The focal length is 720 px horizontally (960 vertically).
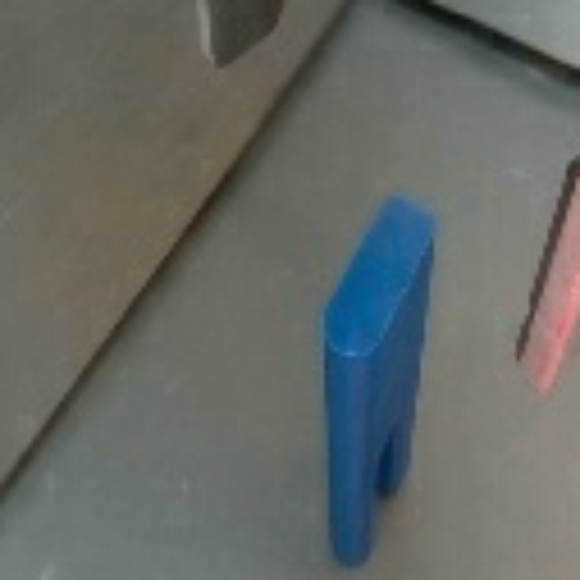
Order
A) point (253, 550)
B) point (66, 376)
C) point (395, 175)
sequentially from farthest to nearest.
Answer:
point (395, 175)
point (66, 376)
point (253, 550)

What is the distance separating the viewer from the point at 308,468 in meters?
0.263

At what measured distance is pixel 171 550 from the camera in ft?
0.826

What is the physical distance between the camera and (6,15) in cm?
26.8

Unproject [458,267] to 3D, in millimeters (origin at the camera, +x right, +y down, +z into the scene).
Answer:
(72, -7, 300)

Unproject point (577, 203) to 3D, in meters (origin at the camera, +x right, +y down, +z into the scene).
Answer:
(0.043, -0.010, 0.105)

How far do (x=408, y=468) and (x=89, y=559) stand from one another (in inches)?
4.52

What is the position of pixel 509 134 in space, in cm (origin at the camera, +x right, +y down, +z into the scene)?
(10.4, -5.5, 33.4)

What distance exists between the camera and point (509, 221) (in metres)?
0.310

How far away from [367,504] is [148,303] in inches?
4.95

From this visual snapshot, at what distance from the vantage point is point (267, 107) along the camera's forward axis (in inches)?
13.29

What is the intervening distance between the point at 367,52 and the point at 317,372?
0.146 meters

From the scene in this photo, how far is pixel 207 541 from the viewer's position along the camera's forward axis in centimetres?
25.2

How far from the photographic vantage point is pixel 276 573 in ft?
0.805

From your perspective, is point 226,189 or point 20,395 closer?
point 20,395

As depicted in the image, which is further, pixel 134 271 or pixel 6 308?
pixel 134 271

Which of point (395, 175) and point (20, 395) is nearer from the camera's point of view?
point (20, 395)

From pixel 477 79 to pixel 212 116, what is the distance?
133 millimetres

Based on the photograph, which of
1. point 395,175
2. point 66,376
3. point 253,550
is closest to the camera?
point 253,550

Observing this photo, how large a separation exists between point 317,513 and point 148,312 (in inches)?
3.82

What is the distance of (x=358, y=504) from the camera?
21.4 centimetres

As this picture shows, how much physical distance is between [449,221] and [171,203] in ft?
0.394

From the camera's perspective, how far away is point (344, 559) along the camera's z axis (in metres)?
0.240
